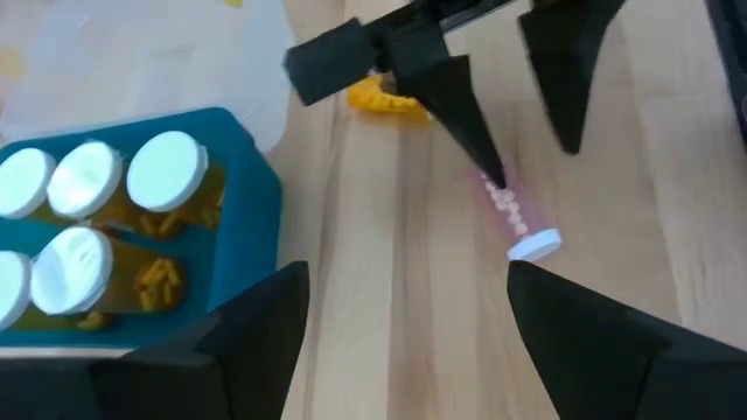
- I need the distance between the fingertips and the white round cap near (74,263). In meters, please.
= 0.186
